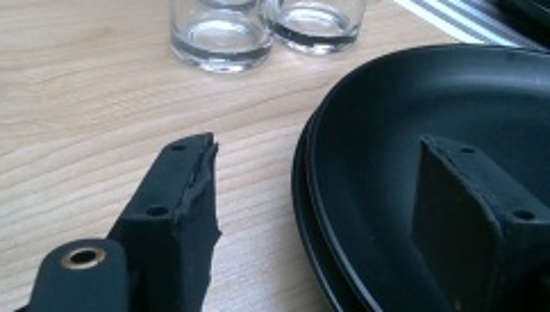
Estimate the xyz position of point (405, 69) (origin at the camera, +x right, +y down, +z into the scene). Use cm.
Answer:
(5.8, -3.9, 22.1)

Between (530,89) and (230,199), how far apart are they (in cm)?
15.5

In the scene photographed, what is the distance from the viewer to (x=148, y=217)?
0.237 feet

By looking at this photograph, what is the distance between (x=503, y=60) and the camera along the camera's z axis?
9.40 inches

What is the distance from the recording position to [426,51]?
0.228 meters

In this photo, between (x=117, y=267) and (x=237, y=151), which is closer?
(x=117, y=267)

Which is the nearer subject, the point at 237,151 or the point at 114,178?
the point at 114,178

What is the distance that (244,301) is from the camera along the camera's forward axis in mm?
158

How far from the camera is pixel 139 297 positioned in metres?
0.072

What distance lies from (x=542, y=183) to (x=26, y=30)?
0.879 feet

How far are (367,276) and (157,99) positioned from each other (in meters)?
0.149

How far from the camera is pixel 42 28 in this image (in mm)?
276

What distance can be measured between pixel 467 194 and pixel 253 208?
0.383 ft

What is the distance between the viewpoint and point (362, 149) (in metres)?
0.185

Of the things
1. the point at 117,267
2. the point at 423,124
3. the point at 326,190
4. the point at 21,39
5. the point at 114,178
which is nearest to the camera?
the point at 117,267

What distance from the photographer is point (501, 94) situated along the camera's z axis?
0.234m

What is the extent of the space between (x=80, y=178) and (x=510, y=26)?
324 mm

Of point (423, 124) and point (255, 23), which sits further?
point (255, 23)

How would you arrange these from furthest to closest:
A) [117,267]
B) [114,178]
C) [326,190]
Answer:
[114,178] > [326,190] > [117,267]

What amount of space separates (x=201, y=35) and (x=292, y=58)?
5.9cm

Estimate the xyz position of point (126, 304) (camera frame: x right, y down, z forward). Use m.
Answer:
(-0.018, 0.018, 0.059)

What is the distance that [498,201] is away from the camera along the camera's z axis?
0.077m

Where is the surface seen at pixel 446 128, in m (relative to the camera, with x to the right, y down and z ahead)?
(0.074, -0.012, 0.214)
